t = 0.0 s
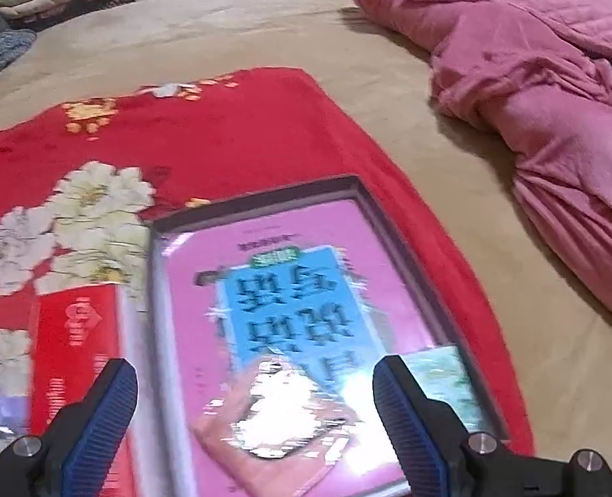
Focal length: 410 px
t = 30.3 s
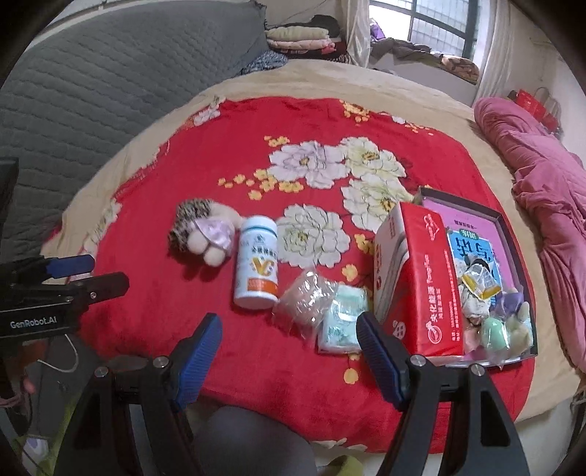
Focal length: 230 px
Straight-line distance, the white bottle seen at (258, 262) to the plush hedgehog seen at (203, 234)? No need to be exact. 72 mm.
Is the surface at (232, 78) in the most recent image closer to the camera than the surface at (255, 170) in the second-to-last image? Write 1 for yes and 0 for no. 0
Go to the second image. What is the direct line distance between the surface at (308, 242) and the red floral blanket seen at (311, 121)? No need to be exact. 395 mm.
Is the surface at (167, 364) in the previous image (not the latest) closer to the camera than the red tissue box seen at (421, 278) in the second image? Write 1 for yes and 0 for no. 0
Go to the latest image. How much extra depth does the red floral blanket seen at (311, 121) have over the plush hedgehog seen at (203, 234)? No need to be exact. 267 mm.
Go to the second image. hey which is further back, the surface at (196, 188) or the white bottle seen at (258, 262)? The surface at (196, 188).
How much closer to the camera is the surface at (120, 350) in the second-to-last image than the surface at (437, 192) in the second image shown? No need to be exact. 109 mm.
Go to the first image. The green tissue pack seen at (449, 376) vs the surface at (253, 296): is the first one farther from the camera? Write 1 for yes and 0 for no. 0
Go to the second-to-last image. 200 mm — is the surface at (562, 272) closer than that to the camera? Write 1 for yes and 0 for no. 0
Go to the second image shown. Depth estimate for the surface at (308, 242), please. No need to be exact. 302 mm.
